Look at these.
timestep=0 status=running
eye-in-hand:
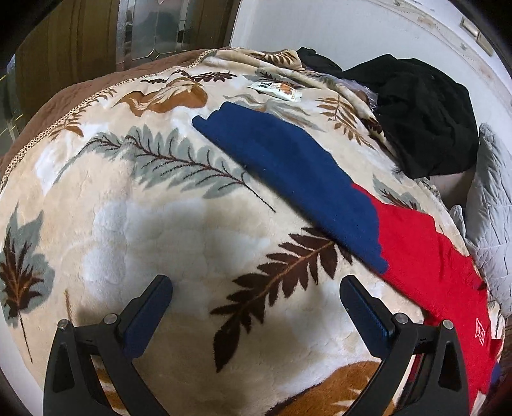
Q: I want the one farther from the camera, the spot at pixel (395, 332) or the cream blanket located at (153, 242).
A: The cream blanket located at (153, 242), it's more distant.
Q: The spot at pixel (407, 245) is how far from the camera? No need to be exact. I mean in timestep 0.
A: It's roughly 7in from the lens.
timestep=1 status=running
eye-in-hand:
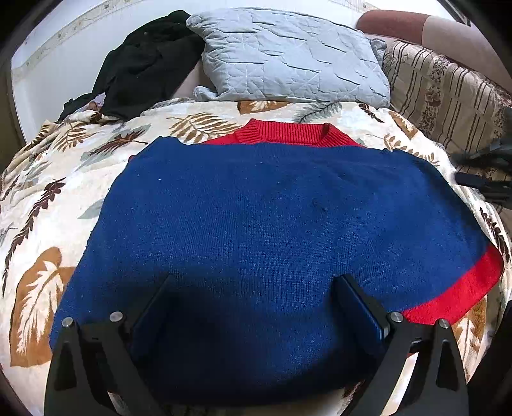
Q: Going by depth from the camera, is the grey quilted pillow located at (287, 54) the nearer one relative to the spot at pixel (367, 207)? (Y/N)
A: N
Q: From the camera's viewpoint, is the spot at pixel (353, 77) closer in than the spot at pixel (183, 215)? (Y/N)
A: N
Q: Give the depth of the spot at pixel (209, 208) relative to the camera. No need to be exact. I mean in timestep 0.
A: About 6in from the camera.
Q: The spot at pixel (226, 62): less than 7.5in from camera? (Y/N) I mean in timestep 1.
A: N
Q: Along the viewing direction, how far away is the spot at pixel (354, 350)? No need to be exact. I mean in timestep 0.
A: It's about 4in away.
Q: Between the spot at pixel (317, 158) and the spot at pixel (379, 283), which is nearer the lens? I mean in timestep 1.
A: The spot at pixel (379, 283).
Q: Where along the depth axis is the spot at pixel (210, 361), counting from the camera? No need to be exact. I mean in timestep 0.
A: Estimated at 3in.
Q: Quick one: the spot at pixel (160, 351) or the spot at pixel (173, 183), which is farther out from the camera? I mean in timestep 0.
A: The spot at pixel (173, 183) sits farther back.
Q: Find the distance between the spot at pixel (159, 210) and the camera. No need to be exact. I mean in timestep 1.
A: It's 5in away.
